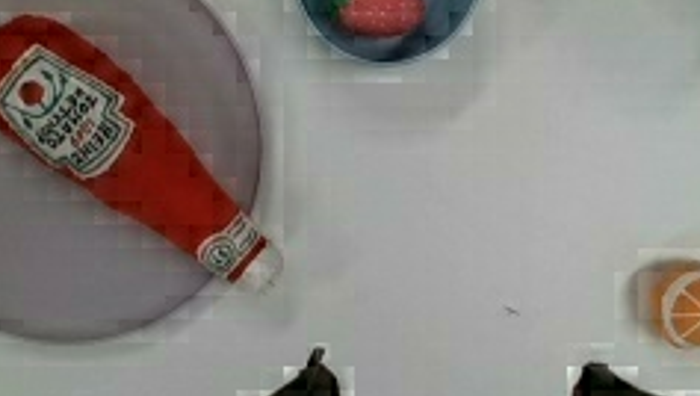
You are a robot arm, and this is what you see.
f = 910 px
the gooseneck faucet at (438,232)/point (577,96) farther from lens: no gooseneck faucet visible
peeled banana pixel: can't see any peeled banana
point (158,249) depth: 22.2 inches
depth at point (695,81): 24.3 inches
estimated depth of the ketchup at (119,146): 20.0 inches
